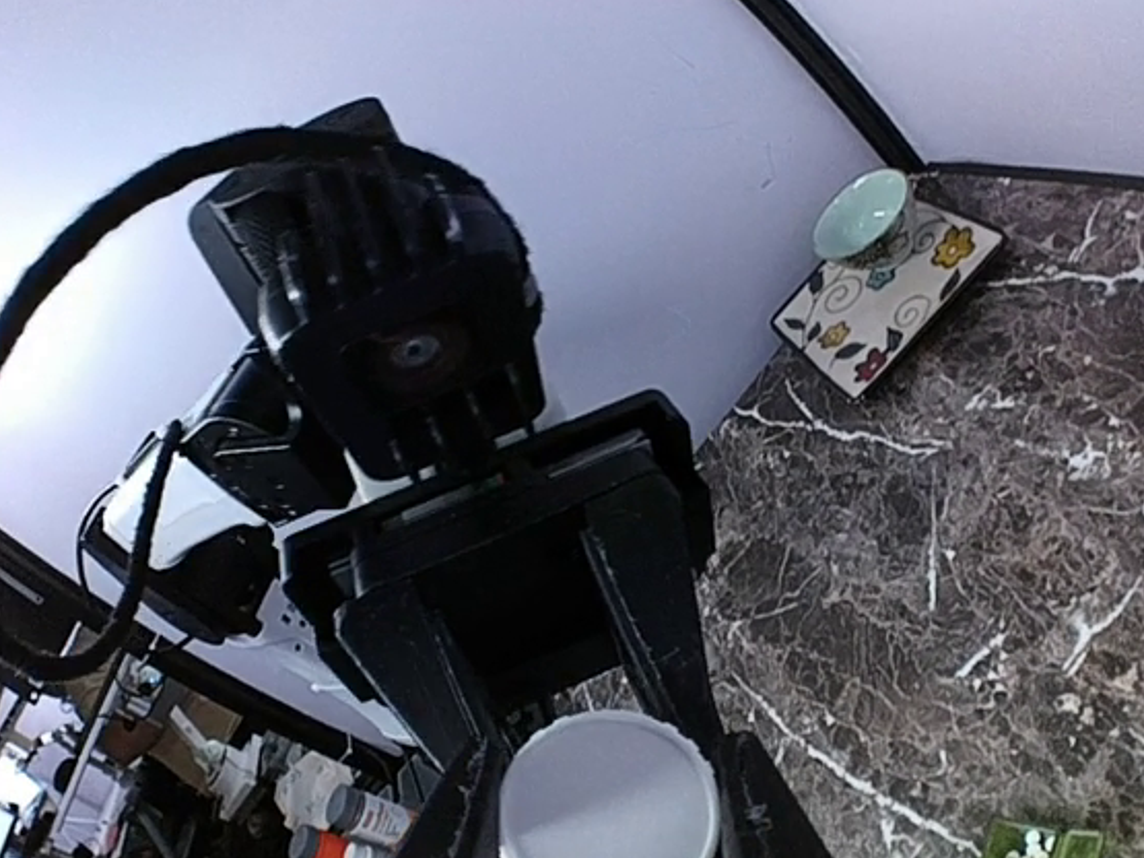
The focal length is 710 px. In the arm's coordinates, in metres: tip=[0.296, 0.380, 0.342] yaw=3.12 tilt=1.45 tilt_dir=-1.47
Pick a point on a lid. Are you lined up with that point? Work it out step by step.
Lid: pixel (609, 797)
Going straight down, the gripper lands at: (607, 766)
Offset right in the picture ~ 0.008 m
Offset up in the picture ~ -0.009 m
Picture right, in the arm's axes = (cos(yaw), sin(yaw)) = (cos(3.12), sin(3.12)) = (-1.000, 0.022)
Picture up, in the arm's axes = (-sin(yaw), cos(yaw)) = (-0.022, -1.000)
Move = offset right * picture right + offset up * picture up = 0.008 * (-1.000, 0.022) + (-0.009) * (-0.022, -1.000) = (-0.008, 0.009) m
New position = tip + move = (0.296, 0.380) + (-0.008, 0.009) = (0.288, 0.389) m
Length of the move = sqrt((-0.008)**2 + 0.009**2) = 0.012 m
Lined up (within 0.02 m)? 0.012 < 0.02, so yes
